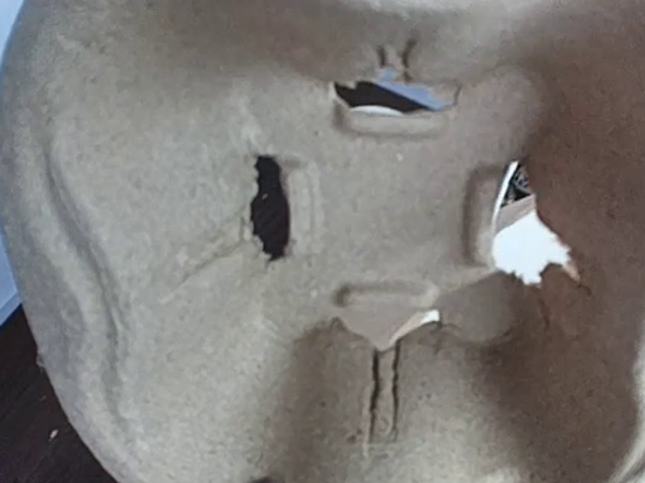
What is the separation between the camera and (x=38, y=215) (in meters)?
0.06

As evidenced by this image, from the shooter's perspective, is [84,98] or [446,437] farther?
[446,437]

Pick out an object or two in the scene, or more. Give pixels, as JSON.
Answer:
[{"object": "brown pulp cup carrier", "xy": [381, 242]}]

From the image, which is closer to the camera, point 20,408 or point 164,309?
point 164,309

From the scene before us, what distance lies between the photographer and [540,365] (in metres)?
0.08

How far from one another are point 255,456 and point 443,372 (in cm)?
3.8

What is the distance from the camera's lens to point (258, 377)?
9.1 centimetres

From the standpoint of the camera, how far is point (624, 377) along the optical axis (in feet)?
0.20

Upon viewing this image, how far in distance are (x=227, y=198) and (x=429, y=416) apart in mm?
52

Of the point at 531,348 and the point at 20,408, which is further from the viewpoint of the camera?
the point at 20,408

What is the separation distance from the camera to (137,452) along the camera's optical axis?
7.2cm

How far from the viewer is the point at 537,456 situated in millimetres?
77

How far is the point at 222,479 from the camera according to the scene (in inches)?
3.15

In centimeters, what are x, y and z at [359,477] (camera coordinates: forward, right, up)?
(8.0, 0.6, -4.0)

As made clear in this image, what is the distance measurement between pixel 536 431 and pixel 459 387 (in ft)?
0.05

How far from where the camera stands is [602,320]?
0.07 meters

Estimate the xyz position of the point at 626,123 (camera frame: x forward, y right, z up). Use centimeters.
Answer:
(6.0, 4.1, 1.7)

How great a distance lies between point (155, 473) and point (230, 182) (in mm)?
49
